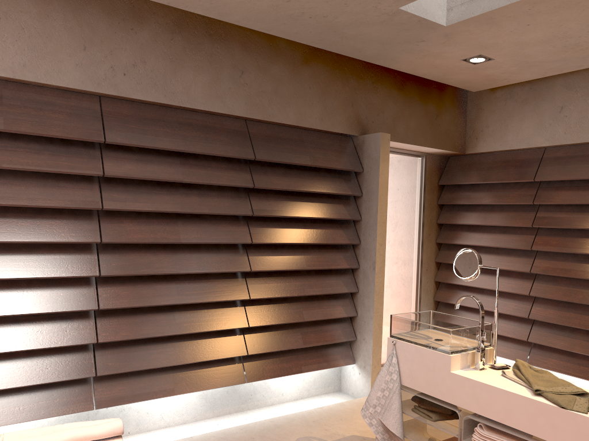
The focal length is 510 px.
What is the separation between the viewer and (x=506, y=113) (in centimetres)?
451

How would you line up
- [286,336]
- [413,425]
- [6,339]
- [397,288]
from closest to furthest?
[6,339] → [413,425] → [286,336] → [397,288]

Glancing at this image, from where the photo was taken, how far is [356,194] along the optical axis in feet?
13.0

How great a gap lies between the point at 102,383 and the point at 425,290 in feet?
10.2

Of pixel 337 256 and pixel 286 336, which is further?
pixel 337 256

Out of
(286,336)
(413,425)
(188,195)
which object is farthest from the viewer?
(286,336)

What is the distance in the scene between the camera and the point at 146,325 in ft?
10.1

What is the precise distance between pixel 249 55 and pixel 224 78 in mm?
266

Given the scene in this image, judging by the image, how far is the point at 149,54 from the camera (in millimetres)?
3083

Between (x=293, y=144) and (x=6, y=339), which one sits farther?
(x=293, y=144)

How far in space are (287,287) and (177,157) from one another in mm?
1202

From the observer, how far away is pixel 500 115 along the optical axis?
455 cm

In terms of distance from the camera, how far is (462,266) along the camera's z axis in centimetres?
284

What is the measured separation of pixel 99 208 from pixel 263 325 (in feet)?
4.42

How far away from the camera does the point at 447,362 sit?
97.9 inches

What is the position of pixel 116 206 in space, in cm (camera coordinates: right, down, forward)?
(-102, -8, 292)

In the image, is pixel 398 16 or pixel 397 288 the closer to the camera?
pixel 398 16

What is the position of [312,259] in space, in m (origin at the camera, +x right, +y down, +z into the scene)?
(0.13, 0.29, 3.78)

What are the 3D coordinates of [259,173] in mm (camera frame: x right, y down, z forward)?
(-240, -323, 3518)

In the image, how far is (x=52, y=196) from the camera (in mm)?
2751

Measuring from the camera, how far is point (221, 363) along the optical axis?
3412 mm

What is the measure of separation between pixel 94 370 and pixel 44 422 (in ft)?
1.36

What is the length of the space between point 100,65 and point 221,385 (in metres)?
2.11
